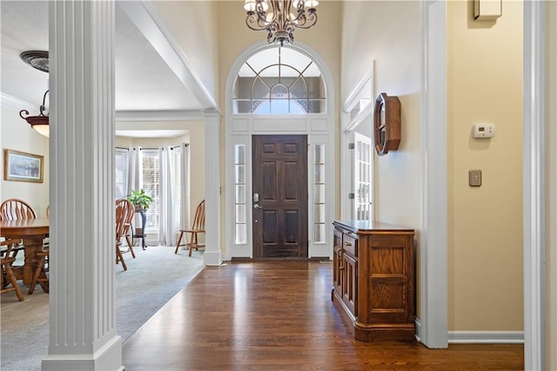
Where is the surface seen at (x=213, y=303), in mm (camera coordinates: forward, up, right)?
(3346, -1152, -633)

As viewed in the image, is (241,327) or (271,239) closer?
(241,327)

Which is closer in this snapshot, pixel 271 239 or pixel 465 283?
pixel 465 283

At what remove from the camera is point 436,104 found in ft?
7.65

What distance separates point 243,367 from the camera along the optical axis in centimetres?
208

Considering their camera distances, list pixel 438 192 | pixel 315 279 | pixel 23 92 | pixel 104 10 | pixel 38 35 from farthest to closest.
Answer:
pixel 23 92
pixel 315 279
pixel 38 35
pixel 438 192
pixel 104 10

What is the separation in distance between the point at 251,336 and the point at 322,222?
11.0ft

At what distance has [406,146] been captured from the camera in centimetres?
268

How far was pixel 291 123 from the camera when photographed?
5664 mm

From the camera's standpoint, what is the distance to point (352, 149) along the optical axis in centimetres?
535

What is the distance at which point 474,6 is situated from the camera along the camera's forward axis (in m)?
2.38

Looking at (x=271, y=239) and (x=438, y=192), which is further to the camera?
(x=271, y=239)

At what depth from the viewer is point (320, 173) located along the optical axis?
574 centimetres

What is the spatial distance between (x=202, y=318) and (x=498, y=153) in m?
2.63

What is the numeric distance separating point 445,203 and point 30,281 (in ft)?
14.6

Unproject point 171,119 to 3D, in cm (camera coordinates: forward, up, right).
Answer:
(624, 120, -194)

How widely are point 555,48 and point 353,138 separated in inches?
157

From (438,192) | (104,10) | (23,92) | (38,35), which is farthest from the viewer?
(23,92)

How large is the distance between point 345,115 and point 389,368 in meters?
4.02

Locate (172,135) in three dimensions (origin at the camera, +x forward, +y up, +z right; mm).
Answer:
(7668, 1120, -2368)

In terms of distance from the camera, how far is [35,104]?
6.13m

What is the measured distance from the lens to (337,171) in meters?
5.64

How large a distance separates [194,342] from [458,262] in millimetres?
1942
